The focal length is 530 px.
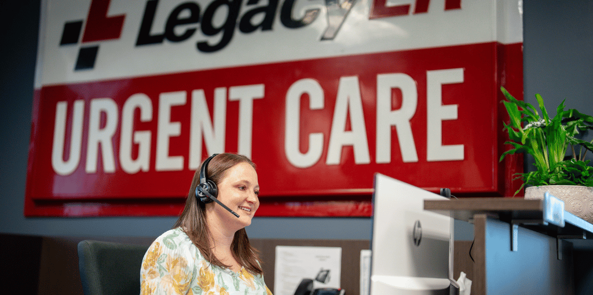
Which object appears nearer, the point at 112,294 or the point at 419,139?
the point at 112,294

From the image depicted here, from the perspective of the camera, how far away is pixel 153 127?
2650 mm

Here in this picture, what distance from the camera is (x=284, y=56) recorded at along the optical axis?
8.14 ft

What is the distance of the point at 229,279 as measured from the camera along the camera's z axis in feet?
5.17

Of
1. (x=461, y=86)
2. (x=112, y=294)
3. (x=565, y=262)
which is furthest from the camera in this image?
(x=461, y=86)

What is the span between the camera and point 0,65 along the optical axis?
9.87ft

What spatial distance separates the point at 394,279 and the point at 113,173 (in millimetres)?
2005

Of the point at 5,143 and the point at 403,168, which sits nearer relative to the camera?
the point at 403,168

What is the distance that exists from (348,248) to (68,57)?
182 centimetres

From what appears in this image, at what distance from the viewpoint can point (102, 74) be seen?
9.18 ft

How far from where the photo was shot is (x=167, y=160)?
259cm

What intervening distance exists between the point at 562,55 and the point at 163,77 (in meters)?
1.81

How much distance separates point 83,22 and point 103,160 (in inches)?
30.7

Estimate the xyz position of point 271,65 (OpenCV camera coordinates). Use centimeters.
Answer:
(-12, -38, 250)

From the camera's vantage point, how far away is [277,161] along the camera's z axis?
7.93 feet

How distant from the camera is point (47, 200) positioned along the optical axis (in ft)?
9.07

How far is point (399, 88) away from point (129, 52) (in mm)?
1411

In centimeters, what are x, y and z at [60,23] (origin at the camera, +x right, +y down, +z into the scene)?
(-129, -68, 292)

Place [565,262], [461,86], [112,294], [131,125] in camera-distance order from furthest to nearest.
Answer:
[131,125] > [461,86] > [565,262] > [112,294]

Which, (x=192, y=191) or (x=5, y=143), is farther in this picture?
(x=5, y=143)

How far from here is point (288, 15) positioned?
2506 millimetres

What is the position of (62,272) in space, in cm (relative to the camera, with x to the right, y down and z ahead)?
(-113, 61, 259)

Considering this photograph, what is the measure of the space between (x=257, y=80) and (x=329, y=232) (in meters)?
0.78
